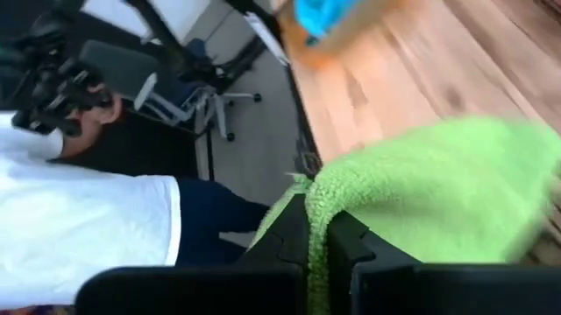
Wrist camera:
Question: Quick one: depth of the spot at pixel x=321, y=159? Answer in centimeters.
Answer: 58.2 centimeters.

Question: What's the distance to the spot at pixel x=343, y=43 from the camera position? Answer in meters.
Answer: 0.591 meters.

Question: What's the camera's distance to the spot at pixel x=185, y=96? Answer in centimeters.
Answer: 222.4 centimeters.

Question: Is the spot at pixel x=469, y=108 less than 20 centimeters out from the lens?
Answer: Nope.

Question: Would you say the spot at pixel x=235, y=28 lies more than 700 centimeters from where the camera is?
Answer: Nope.

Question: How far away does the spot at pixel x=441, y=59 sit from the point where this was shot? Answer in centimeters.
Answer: 46.0 centimeters.

